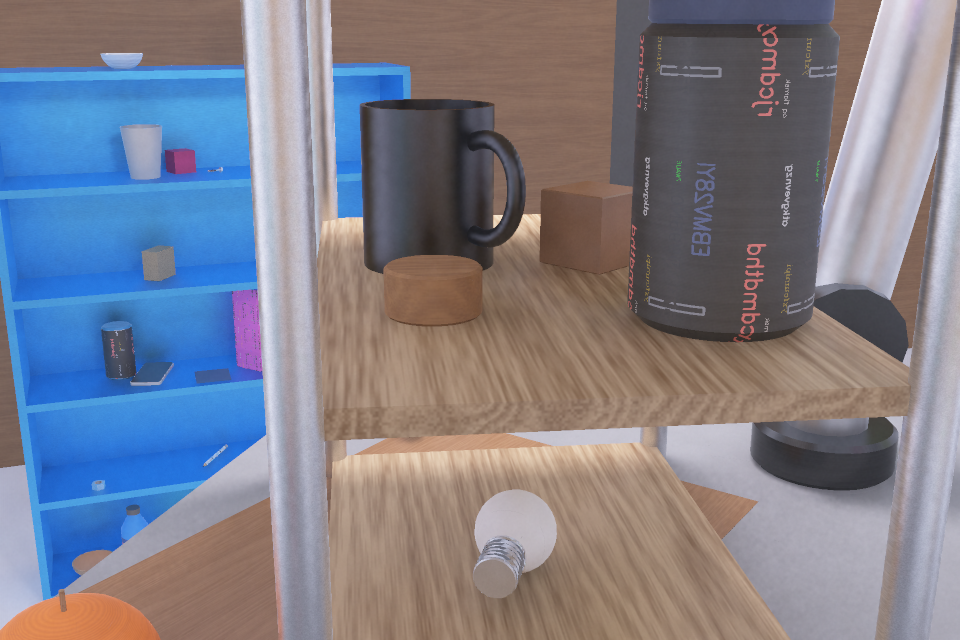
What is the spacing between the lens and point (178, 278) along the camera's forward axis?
7.550 feet

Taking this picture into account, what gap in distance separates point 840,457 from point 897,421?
171 millimetres

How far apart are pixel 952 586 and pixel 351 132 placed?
2.02 metres

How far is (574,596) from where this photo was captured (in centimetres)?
59.5

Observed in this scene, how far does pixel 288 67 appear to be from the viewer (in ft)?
1.10

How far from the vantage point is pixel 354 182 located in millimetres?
2497

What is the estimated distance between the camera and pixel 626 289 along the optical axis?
0.54m

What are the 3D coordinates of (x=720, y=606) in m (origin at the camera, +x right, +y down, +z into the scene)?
(0.136, 0.162, 0.585)

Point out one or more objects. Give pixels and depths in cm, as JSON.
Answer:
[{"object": "mug", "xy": [435, 180], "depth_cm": 55.1}, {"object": "cube", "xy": [586, 226], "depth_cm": 57.2}]

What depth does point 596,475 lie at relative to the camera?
750mm

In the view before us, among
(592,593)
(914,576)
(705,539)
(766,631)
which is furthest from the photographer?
(705,539)

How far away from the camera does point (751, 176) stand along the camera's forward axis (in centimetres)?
43.0

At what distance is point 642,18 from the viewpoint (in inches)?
74.10

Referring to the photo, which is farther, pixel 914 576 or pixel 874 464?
pixel 874 464

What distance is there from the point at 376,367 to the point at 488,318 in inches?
3.35

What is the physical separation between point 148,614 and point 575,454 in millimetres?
332

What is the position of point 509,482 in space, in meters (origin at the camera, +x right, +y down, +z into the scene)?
(0.021, 0.116, 0.739)

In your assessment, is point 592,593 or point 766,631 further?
point 592,593
